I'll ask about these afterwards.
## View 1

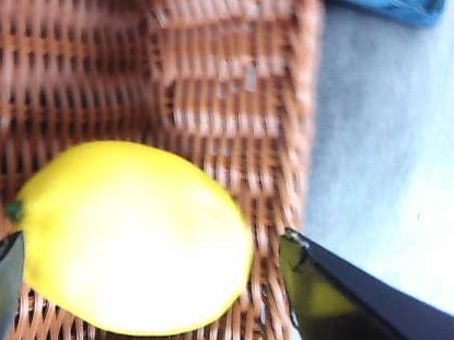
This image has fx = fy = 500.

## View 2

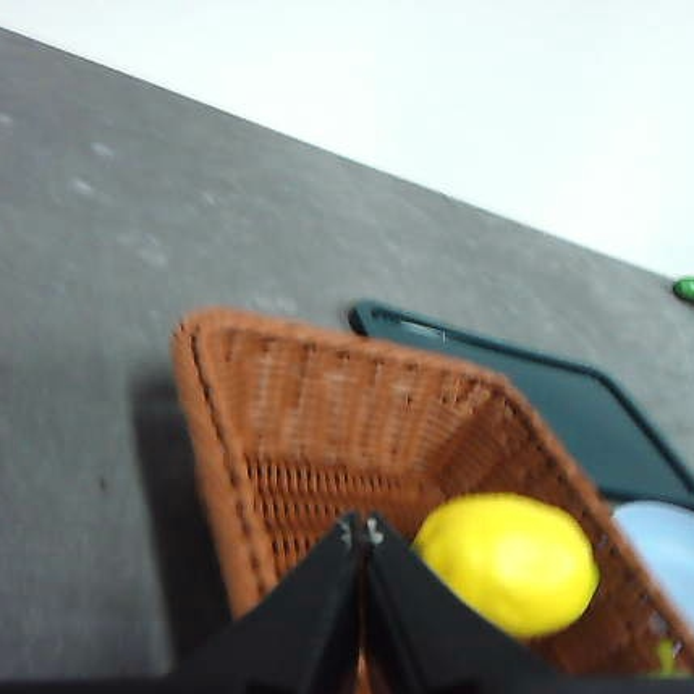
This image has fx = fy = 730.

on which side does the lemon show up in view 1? Left.
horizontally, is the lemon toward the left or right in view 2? Right.
